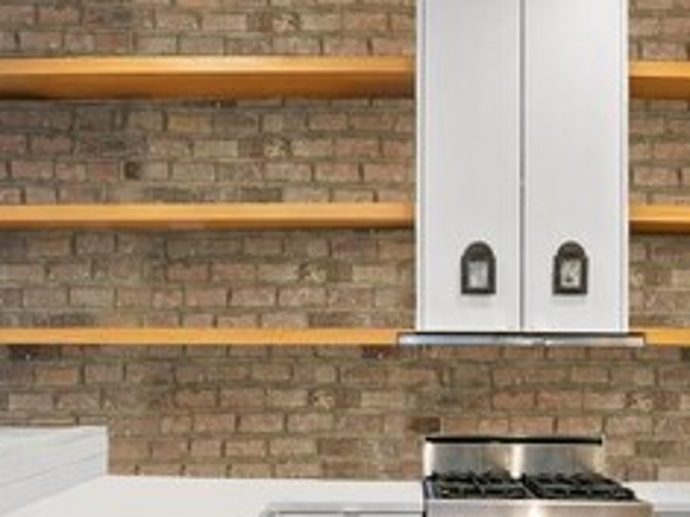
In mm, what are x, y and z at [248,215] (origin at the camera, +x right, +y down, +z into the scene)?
(-306, -127, 3483)

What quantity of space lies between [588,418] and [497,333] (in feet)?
1.89

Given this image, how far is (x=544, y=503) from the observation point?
9.85 ft

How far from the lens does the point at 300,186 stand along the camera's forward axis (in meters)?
3.80

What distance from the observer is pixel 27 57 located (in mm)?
3932

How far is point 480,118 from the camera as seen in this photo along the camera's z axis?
3.42 meters

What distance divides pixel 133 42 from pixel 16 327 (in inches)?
42.5

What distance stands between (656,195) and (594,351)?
1.93 ft

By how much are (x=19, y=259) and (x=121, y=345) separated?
494mm

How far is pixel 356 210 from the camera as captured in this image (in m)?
3.45

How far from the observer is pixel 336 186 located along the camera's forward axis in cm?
379

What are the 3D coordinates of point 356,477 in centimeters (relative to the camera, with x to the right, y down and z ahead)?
(4, 77, 367)

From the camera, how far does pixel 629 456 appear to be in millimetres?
3617

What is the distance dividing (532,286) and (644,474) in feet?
2.77

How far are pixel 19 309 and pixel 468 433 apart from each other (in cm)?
163

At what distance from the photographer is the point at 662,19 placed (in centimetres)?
381

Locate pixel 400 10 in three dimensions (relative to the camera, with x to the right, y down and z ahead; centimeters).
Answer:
(20, -85, 382)

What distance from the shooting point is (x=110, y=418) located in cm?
374
